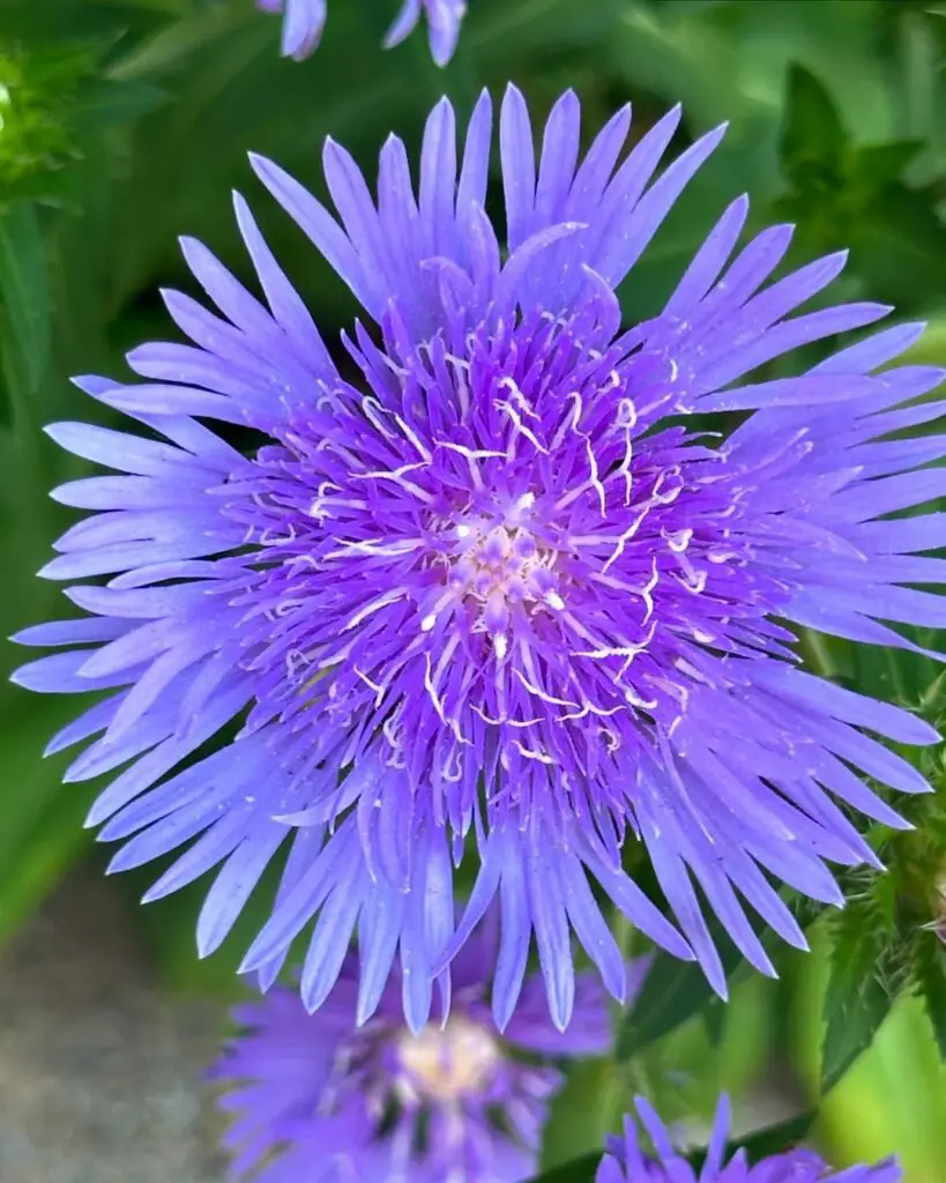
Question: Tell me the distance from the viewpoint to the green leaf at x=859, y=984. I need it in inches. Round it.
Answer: 6 inches

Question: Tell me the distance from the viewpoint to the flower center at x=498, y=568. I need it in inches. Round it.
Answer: 6 inches

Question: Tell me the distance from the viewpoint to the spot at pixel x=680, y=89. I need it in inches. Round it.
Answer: 8 inches

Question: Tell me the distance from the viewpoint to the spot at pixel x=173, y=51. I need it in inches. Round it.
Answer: 8 inches

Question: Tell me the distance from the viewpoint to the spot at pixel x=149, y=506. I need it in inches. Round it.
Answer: 6 inches

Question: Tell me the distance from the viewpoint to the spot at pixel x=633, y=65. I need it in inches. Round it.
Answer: 8 inches

